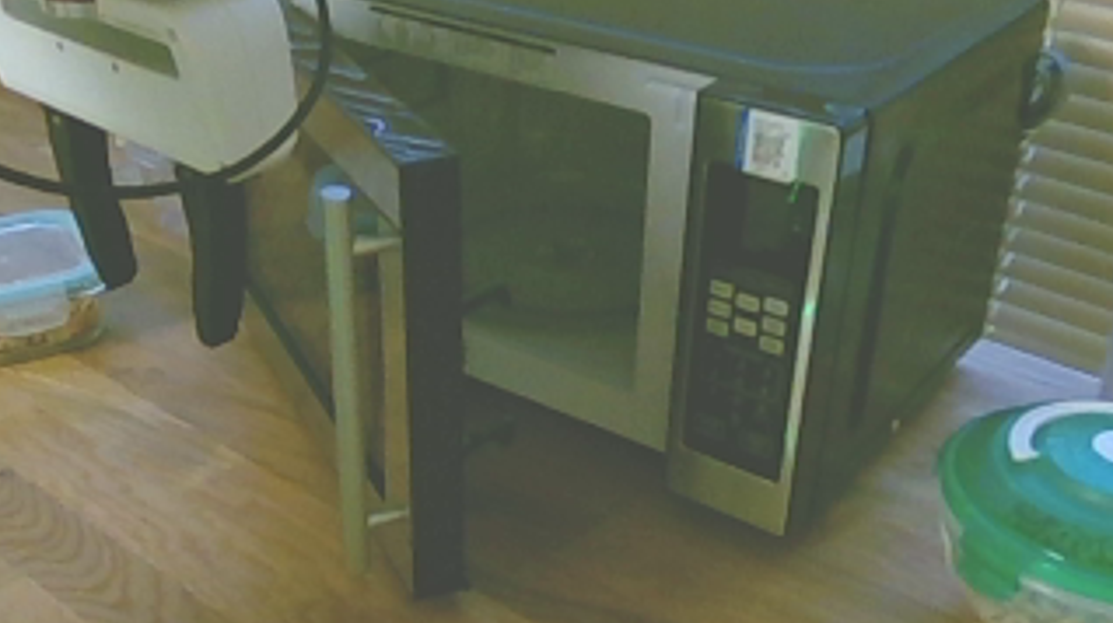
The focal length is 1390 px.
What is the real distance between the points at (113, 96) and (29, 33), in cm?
6.6
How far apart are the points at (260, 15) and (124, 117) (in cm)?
9.1
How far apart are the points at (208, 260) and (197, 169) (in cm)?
4.7
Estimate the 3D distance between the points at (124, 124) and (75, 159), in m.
0.073
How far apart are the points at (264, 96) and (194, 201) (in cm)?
7.0
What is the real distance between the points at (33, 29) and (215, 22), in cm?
13.8
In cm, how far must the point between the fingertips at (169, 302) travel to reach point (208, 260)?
7.1
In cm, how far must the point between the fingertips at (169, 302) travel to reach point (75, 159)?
8.1
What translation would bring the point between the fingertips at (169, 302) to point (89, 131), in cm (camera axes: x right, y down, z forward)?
-3.4, -8.1, -1.8
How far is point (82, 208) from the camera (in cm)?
68.1
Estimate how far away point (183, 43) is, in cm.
53.3
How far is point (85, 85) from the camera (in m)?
0.613
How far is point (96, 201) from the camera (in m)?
0.679
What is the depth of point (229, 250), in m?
0.626
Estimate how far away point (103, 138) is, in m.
0.670
